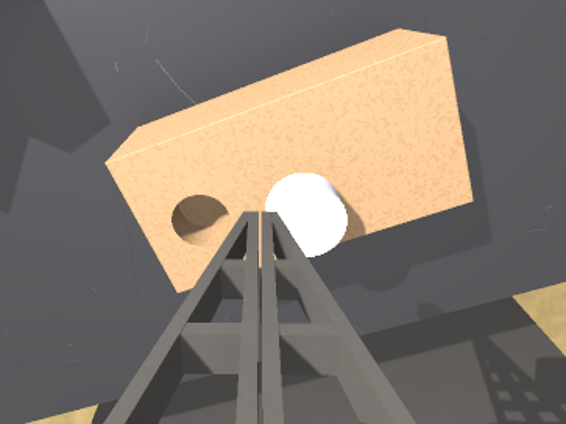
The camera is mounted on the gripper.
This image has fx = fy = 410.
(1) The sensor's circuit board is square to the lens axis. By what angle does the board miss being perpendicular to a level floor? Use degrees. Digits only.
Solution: 62
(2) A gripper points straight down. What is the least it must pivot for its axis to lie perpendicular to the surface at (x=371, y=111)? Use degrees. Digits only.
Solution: 0
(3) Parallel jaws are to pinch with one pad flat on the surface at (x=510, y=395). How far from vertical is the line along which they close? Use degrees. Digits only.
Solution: 90
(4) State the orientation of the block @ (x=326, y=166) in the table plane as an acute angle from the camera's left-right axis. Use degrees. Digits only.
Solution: 19
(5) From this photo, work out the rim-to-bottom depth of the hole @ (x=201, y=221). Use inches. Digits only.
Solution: 1
